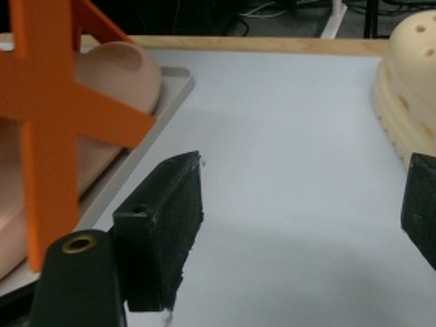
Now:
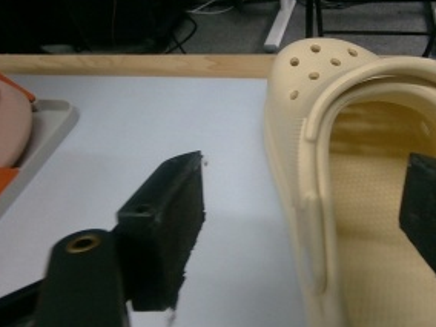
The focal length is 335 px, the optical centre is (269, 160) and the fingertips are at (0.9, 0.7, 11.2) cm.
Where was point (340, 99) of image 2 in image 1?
out of view
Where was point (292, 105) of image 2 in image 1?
[429, 60]
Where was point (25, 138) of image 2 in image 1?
[157, 95]
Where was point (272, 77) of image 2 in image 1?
[395, 44]
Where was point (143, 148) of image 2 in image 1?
[259, 108]
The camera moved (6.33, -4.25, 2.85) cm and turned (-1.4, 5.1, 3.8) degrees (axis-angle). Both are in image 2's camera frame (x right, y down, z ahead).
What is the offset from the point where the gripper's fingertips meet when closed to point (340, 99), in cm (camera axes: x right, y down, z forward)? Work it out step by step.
In image 1: out of view, so can't triangulate
Depth ≈ 12.7 cm
Right of the camera = (x - centre x) × depth / focal length = (340 - 269) × 12.7 / 335 = 2.7 cm
Down from the camera = (y - centre y) × depth / focal length = (99 - 160) × 12.7 / 335 = -2.3 cm
From the fingertips = (right, down, depth) - fingertips = (2.7, -2.3, 12.7) - (0.9, 0.7, 11.2) = (1.8, -3.0, 1.5) cm
Is that point where the fingertips would close? no
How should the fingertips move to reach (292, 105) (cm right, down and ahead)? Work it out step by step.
In image 1: (429, 60)
Lens distortion: small
Without the rotation = (429, 60) rotated by (1.4, -5.1, -3.8) degrees = (388, 46)
Parallax in x = 388 - 292 = 96 px
Pixels from centre = 388 - 269 = 119 px
Depth = (focal length × move right - pixels from centre × move ahead) / parallax = (335 × 6.33 - 119 × 2.85) / 96 = (2120.55 - 339.15) / 96 = 1781.4 / 96 = 18.6 cm
Right of the camera = (x - centre x) × depth / focal length = (292 - 269) × 18.6 / 335 = 1.3 cm
Down from the camera = (y - centre y) × depth / focal length = (105 - 160) × 18.6 / 335 = -3.1 cm
From the fingertips = (right, down, depth) - fingertips = (1.3, -3.1, 18.6) - (0.9, 0.7, 11.2) = (0.4, -3.8, 7.4) cm
Is that point where the fingertips would close? no
